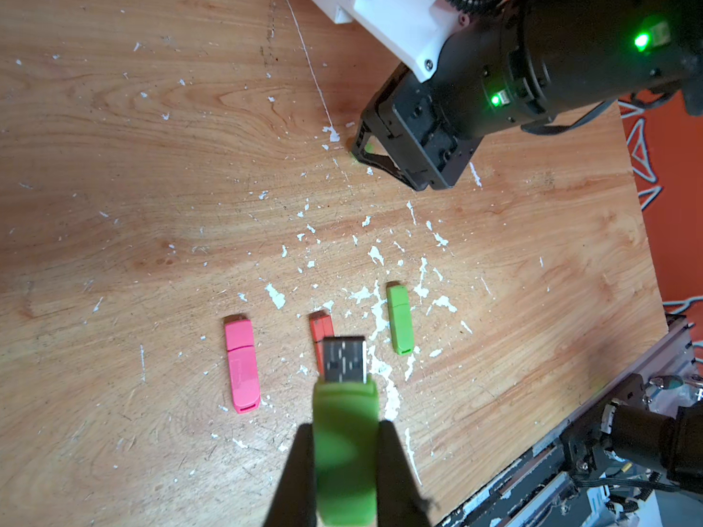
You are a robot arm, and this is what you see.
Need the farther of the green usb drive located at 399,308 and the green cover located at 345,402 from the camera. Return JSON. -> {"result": "green usb drive"}
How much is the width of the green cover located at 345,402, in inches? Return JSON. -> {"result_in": 0.6}
